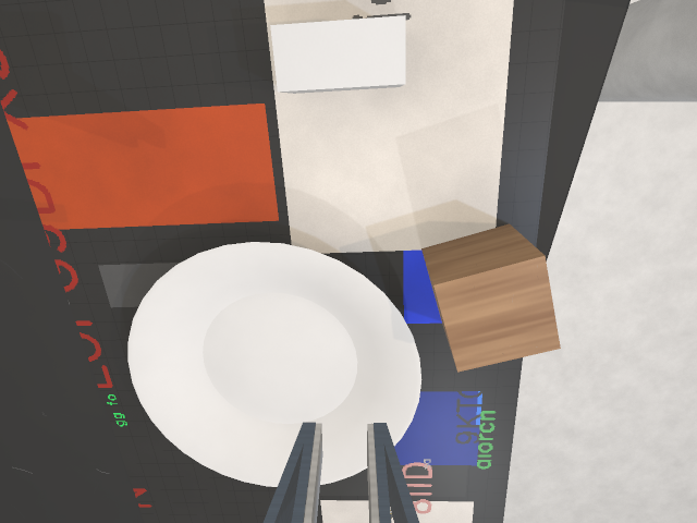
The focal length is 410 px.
How far does the block at (340, 55) lie from the point of view of this shot? Report lengths in inches. Leave out the unit.
6.6

Which of the cube at (492, 296) and the plate at (271, 360) is at the greater distance from the camera?
plate

how far apart pixel (48, 95) and pixel (384, 123)
Report lengths in inches. Leave out the unit.
7.1

From the plate at (271, 360), how far is pixel (12, 393)? Report lengths in inches. Leave out the unit.
7.9

Which one's nearer, pixel (527, 224) or pixel (693, 497)?
pixel (527, 224)

